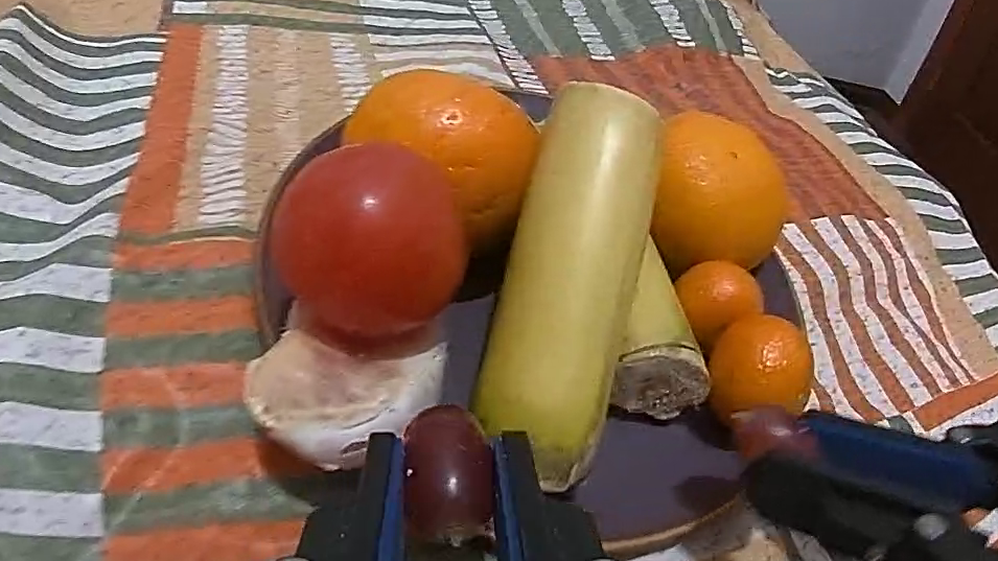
**Question:** To get the dark round plate at [657, 482] over to the red tomato at [367, 227], would it have to go right or left in the image?
(A) left
(B) right
**Answer:** A

**Question:** Is the red tomato at [367, 227] too wide to go between the gripper's fingers at their full opening of 1 inch?
(A) No
(B) Yes
**Answer:** B

**Question:** To head to the dark round plate at [657, 482], should the red tomato at [367, 227] move down or up in the image?
(A) down
(B) up
**Answer:** A

